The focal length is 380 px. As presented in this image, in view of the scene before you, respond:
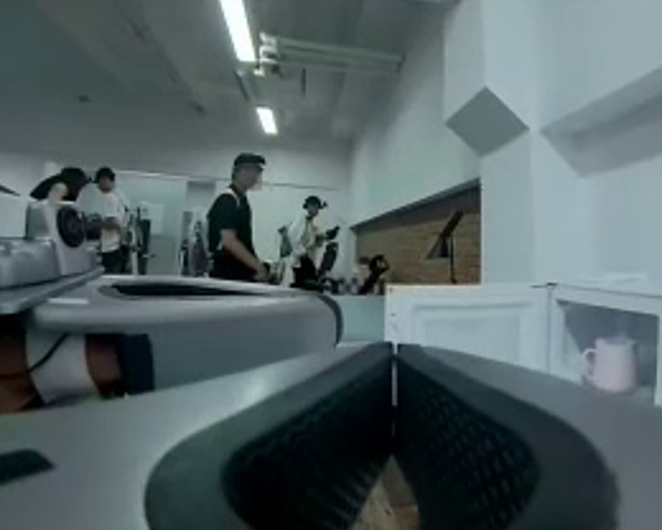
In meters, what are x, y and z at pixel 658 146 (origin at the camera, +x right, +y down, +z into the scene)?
(0.845, -0.261, 0.737)

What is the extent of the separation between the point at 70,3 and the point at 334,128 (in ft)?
13.205

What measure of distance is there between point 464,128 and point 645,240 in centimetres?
80.8

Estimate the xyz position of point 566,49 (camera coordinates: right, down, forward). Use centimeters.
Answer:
(68.9, -60.7, 85.9)

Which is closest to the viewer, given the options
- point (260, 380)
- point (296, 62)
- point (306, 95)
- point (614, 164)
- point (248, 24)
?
point (260, 380)

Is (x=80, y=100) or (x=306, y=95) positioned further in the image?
(x=80, y=100)

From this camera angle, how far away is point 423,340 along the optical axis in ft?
2.612

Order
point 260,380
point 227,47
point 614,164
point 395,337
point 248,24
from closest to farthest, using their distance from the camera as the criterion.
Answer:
point 260,380
point 395,337
point 614,164
point 248,24
point 227,47

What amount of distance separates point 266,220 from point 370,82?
278.2 centimetres

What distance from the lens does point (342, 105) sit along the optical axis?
506.9cm

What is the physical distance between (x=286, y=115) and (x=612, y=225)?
544.8 centimetres

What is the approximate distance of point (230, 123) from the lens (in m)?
5.991

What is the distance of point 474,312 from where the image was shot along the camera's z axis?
783mm

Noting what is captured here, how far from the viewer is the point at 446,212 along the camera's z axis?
2554 mm

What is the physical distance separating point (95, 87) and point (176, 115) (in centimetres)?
148.1

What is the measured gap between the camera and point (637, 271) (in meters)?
0.863

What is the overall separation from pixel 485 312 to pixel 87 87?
7118 mm

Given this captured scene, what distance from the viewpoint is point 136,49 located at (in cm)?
436.2

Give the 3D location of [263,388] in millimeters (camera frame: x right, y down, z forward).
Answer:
(-16, 29, 94)

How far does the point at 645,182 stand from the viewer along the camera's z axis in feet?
2.622

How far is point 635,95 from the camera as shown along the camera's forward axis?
0.706m

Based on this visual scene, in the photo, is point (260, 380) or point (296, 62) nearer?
point (260, 380)

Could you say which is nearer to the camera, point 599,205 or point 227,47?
point 599,205
